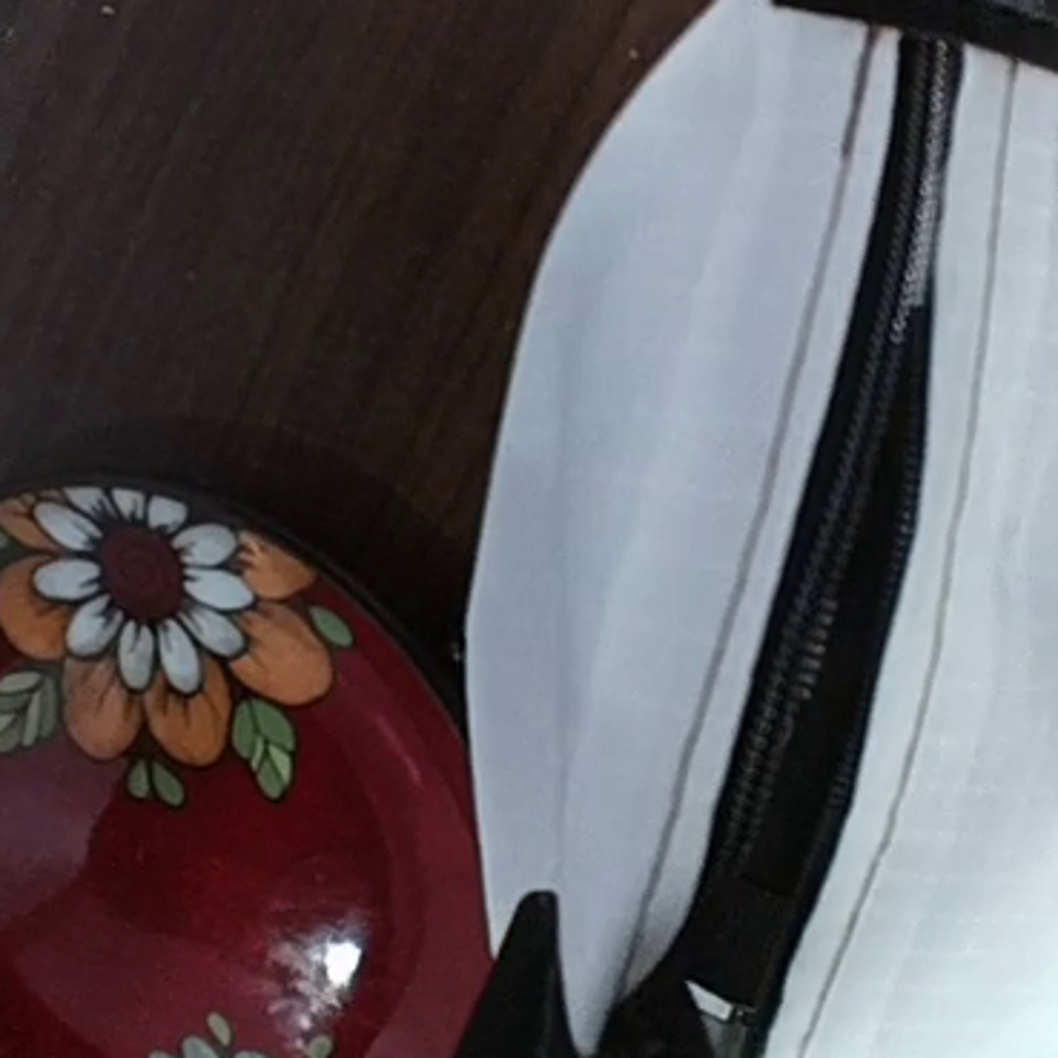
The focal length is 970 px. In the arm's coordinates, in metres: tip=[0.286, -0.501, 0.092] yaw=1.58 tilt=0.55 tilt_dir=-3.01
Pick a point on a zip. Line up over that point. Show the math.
Zip: at (852, 465)
Going straight down, the gripper lands at: (619, 773)
Error right in the picture ≈ 0.022 m
Error up in the picture ≈ 0.048 m
Picture right, in the arm's axes = (cos(yaw), sin(yaw)) = (cos(1.58), sin(1.58)) = (-0.009, 1.000)
Picture up, in the arm's axes = (-sin(yaw), cos(yaw)) = (-1.000, -0.009)
Move = error right × picture right + error up × picture up = 0.022 × (-0.009, 1.000) + 0.048 × (-1.000, -0.009) = (-0.048, 0.022) m
New position = tip + move = (0.286, -0.501) + (-0.048, 0.022) = (0.238, -0.479) m
Length of the move = √((-0.048)² + 0.022²) = 0.053 m
Already lined up (within 0.02 m)? 0.053 ≥ 0.02, so no
